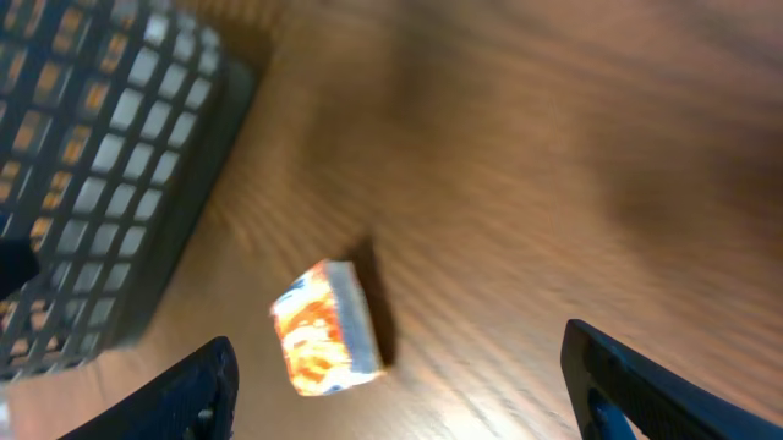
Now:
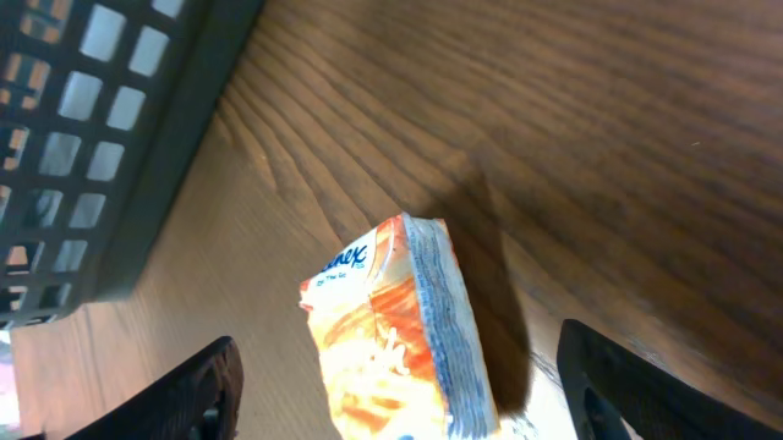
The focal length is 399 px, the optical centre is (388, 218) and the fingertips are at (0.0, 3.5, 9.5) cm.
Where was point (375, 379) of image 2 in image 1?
[313, 347]
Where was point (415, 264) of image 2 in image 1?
[331, 285]
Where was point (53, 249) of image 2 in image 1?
[90, 307]
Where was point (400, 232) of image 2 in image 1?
[322, 269]
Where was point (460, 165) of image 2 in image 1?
[360, 231]
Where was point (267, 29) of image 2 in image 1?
[242, 146]
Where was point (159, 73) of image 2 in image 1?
[171, 180]
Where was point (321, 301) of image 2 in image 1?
[282, 311]
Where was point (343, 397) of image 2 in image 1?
[298, 361]
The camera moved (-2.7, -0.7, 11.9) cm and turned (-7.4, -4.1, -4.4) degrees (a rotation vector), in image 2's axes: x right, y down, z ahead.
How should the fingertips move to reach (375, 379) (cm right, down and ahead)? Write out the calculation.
Match in image 1: (313, 347)
Lens distortion: small
Corrected for the turn = (313, 347) rotated by (7.4, 4.1, 4.4) degrees = (337, 286)
Parallax in y = 286 − 379 = -93 px
Pixels from centre = 286 − 218 = 68 px
Depth = (focal length × move down − pixels from centre × move ahead) ÷ parallax = (399 × (-0.7) − 68 × 11.9) ÷ (-93) = (-279.3 − 809.2) ÷ (-93) = -1088.5 ÷ (-93) = 11.7 cm
Right of the camera = (x − centre x) × depth ÷ focal length = (375 − 388) × 11.7 ÷ 399 = -0.4 cm
Down from the camera = (y − centre y) × depth ÷ focal length = (379 − 218) × 11.7 ÷ 399 = 4.7 cm
From the fingertips = (right, down, depth) − fingertips = (-0.4, 4.7, 11.7) − (0.0, 3.5, 9.5) = (-0.4, 1.2, 2.2) cm
Between the fingers? no
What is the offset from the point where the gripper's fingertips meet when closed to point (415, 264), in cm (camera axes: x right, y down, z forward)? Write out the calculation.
Match in image 1: (331, 285)
Lens distortion: small
Corrected for the turn = (331, 285) rotated by (7.4, 4.1, 4.4) degrees = (358, 229)
Parallax in x = 358 − 415 = -57 px
Pixels from centre = 358 − 388 = -30 px
Depth = (focal length × move right − pixels from centre × move ahead) ÷ parallax = (399 × (-2.7) − (-30) × 11.9) ÷ (-57) = (-1077.3 − (-357)) ÷ (-57) = -720.3 ÷ (-57) = 12.6 cm
Right of the camera = (x − centre x) × depth ÷ focal length = (415 − 388) × 12.6 ÷ 399 = 0.9 cm
Down from the camera = (y − centre y) × depth ÷ focal length = (264 − 218) × 12.6 ÷ 399 = 1.5 cm
From the fingertips = (right, down, depth) − fingertips = (0.9, 1.5, 12.6) − (0.0, 3.5, 9.5) = (0.9, -2.0, 3.1) cm
Between the fingers? no
